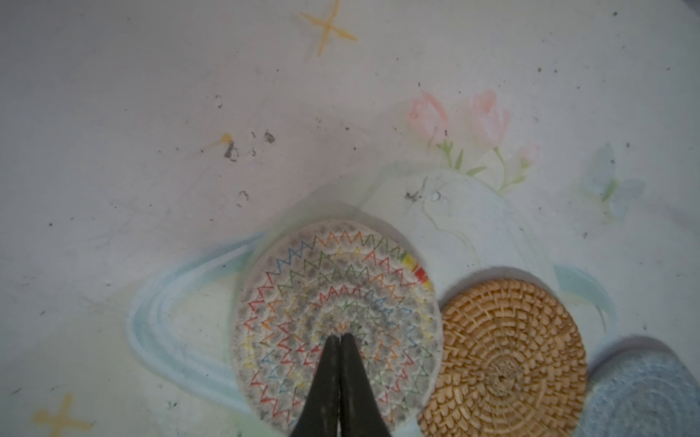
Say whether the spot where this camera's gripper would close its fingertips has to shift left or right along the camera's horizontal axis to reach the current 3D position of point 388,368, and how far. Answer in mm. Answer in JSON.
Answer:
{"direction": "right", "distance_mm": 25}

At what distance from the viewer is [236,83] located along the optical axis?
0.122 m

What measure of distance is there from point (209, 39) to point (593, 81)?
223 millimetres

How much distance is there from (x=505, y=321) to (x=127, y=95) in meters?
0.222

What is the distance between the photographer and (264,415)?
0.118 m

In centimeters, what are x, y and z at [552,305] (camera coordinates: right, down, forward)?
(12.4, 5.2, 14.4)

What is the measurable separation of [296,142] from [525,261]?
0.484 ft

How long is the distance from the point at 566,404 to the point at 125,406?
9.31 inches

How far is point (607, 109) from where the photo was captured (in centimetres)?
15.4

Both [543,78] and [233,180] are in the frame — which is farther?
[543,78]

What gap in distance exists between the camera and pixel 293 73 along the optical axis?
0.126 meters

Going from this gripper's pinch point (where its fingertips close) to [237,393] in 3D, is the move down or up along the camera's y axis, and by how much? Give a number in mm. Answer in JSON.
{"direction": "down", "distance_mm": 35}

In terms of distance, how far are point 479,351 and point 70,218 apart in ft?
0.697

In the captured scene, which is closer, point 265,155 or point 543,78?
point 265,155

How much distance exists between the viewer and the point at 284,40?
0.125 m

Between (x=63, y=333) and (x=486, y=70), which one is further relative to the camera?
(x=486, y=70)

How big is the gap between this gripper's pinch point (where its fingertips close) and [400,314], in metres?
0.045

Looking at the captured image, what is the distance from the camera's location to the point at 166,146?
0.385 ft

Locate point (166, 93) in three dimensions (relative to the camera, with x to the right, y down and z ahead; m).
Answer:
(-0.083, -0.052, 0.117)

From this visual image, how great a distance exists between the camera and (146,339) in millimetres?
117

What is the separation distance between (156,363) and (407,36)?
0.202 m

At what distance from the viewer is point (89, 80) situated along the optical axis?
4.42 inches

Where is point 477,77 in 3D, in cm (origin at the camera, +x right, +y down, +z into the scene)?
(7.8, -7.2, 14.1)

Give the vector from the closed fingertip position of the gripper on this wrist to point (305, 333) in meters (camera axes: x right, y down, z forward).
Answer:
(-0.017, 0.006, 0.027)

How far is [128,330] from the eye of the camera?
0.116 meters
